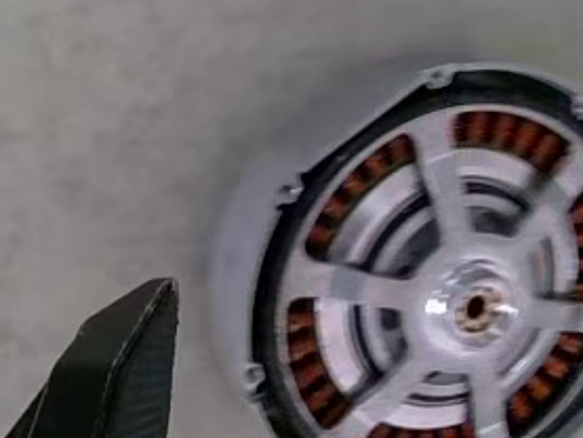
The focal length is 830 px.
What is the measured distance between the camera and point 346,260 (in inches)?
5.81

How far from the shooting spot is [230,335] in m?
0.146

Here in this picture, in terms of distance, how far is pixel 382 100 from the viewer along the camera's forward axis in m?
0.147

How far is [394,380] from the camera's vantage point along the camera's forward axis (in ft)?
0.501

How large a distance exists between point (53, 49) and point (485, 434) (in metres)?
0.107

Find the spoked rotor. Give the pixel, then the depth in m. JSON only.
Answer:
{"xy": [453, 306], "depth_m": 0.154}

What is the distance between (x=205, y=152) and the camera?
0.156m

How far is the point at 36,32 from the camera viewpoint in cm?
14.1

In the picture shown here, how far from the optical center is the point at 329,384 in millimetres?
150

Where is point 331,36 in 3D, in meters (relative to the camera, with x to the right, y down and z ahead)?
(0.008, -0.035, 0.160)

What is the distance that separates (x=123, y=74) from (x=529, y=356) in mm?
93

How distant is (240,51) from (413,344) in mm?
63

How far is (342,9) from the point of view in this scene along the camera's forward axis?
160 millimetres

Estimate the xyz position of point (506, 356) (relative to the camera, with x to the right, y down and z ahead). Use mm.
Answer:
(41, 26, 160)

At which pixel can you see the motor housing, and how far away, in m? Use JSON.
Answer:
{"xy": [255, 297], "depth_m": 0.145}

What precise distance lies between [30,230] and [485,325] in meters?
0.085
